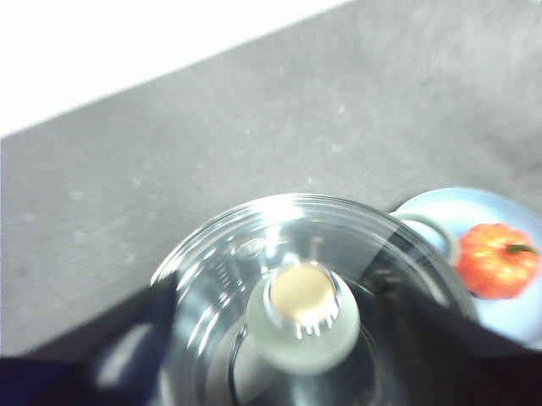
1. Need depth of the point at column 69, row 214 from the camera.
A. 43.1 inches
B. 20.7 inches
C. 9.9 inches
B. 20.7 inches
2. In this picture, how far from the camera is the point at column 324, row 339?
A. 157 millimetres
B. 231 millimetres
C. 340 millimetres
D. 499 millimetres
B. 231 millimetres
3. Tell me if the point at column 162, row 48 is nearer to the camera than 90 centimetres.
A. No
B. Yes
B. Yes
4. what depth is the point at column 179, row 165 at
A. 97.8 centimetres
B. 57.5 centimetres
B. 57.5 centimetres
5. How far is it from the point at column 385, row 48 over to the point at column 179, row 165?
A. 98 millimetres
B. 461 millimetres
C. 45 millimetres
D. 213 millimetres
B. 461 millimetres
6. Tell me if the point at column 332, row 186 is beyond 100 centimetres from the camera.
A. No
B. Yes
A. No
